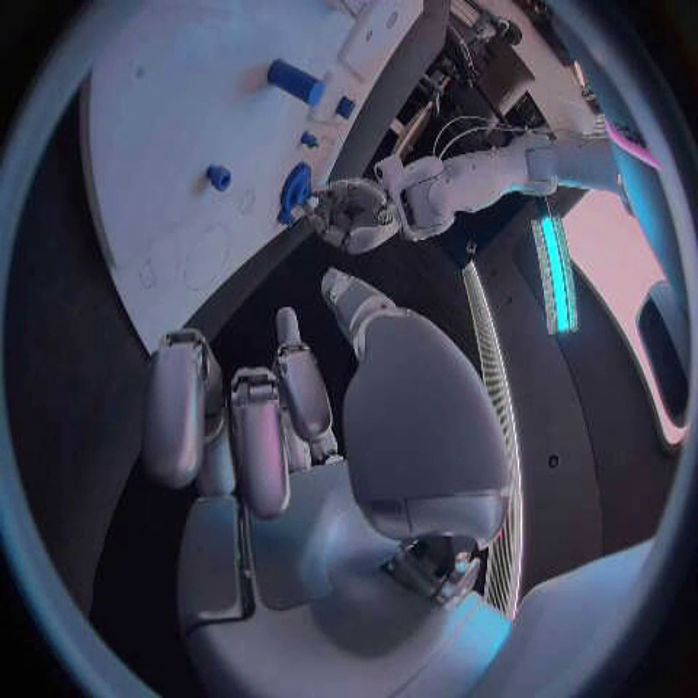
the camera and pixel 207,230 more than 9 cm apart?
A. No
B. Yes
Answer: B
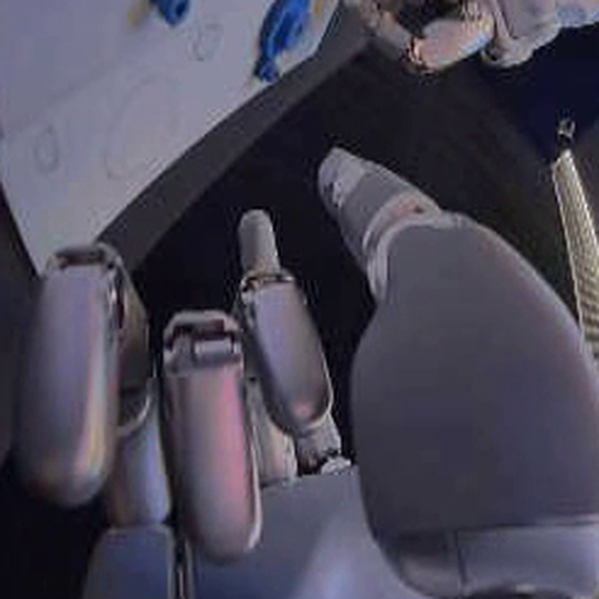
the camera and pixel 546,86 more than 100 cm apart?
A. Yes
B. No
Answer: A
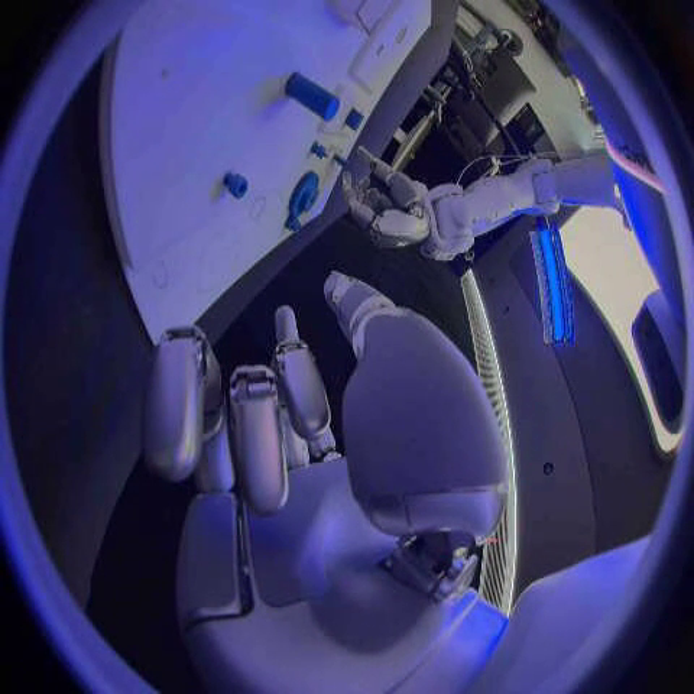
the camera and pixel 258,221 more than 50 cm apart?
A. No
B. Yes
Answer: A
